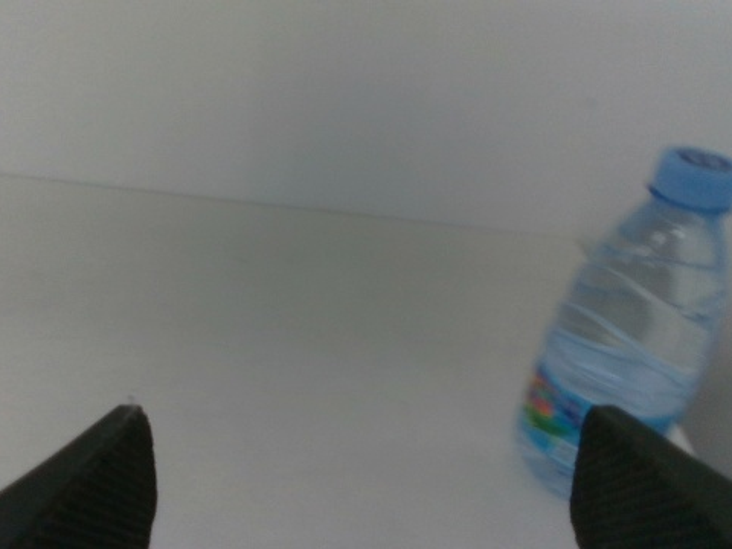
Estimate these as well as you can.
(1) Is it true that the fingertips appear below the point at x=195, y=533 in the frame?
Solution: No.
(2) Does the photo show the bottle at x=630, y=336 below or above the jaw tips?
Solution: Above.
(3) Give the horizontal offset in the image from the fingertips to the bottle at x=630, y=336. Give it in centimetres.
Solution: Right: 11.9 centimetres.
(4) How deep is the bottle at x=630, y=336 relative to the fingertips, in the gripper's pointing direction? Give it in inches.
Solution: About 6.3 inches.
